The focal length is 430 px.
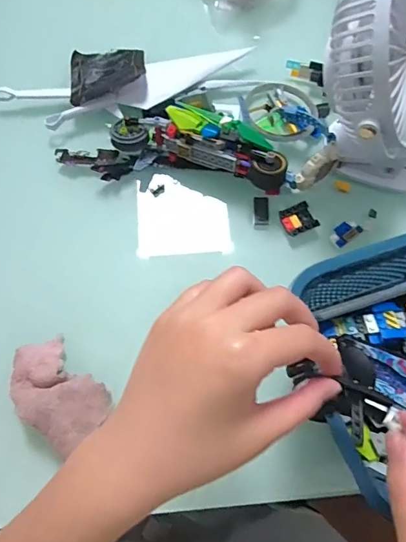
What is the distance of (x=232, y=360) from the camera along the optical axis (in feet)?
0.61

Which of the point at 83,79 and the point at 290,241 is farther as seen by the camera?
the point at 83,79

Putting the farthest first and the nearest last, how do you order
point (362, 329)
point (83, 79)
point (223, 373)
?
point (83, 79) → point (362, 329) → point (223, 373)

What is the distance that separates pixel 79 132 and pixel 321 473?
0.42 m

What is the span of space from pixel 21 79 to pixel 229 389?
51.7cm

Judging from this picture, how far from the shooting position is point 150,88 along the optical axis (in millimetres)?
479

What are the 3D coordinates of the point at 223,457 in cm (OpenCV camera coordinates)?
(0.9, 8.3, 19.4)

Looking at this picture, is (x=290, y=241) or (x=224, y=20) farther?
(x=224, y=20)

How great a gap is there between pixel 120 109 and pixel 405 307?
35.7 centimetres

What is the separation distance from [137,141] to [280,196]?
6.34 inches

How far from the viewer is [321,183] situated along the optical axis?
1.490 ft

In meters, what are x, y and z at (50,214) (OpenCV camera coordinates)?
(-0.160, -0.059, 0.444)

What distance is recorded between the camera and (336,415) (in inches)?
10.29

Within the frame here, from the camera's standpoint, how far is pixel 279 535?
0.68 meters

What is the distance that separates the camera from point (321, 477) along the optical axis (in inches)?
14.28

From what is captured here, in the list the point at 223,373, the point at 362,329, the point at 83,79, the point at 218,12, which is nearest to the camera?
the point at 223,373

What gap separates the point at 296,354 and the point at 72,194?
33.4 cm

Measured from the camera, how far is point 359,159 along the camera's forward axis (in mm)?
453

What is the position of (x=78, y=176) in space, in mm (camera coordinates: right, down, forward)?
(-135, -103, 459)

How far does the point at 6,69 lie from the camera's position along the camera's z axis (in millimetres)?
526

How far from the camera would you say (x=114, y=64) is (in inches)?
19.65

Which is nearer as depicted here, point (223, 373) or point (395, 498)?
point (223, 373)

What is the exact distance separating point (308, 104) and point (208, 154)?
0.15 meters
